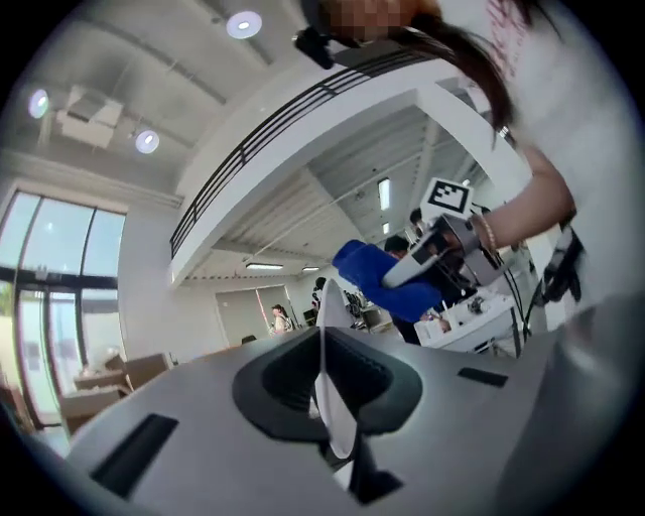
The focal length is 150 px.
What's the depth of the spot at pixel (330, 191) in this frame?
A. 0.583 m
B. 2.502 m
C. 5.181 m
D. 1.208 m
B. 2.502 m
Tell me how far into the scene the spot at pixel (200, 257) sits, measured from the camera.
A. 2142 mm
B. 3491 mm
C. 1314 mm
A. 2142 mm
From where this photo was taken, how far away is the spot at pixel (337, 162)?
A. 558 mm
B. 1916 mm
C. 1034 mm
B. 1916 mm
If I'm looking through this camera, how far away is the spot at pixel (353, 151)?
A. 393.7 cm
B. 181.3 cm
B. 181.3 cm
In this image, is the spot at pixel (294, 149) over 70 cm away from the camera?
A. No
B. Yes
B. Yes
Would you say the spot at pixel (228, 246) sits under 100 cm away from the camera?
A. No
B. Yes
A. No
